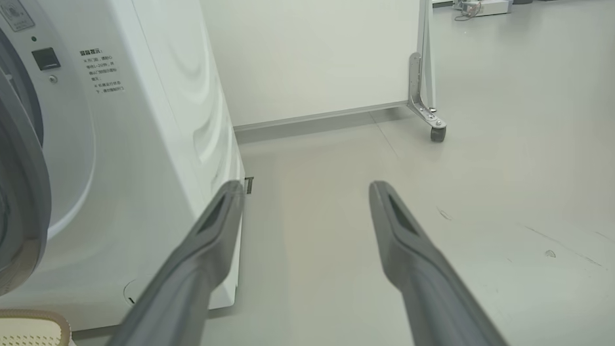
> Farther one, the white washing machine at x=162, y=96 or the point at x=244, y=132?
That's the point at x=244, y=132.
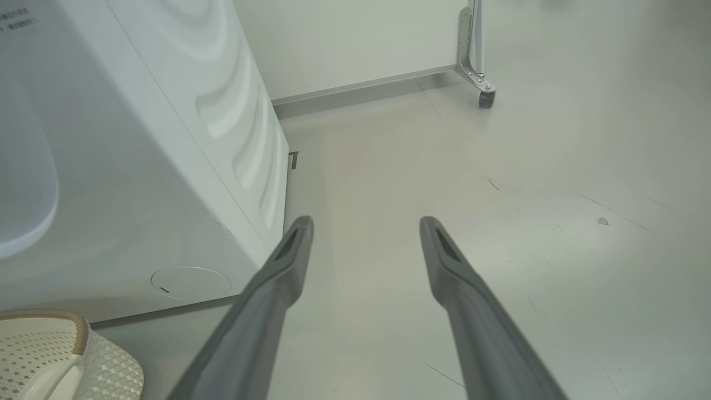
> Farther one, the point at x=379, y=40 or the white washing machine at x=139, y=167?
That's the point at x=379, y=40.
